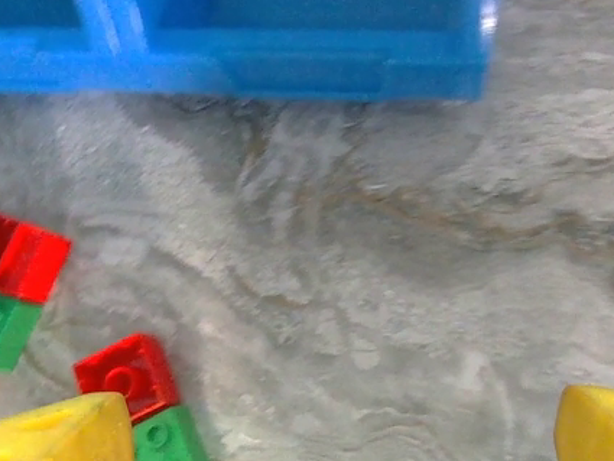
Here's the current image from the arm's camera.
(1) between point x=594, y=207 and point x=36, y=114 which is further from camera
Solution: point x=36, y=114
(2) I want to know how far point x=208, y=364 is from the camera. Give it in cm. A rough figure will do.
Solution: 26
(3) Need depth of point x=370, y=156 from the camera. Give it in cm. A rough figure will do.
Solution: 27
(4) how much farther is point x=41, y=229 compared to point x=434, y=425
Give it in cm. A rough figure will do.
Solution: 5
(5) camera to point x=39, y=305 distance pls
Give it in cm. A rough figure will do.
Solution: 27
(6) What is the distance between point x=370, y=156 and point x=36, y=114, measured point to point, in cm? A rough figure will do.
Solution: 18
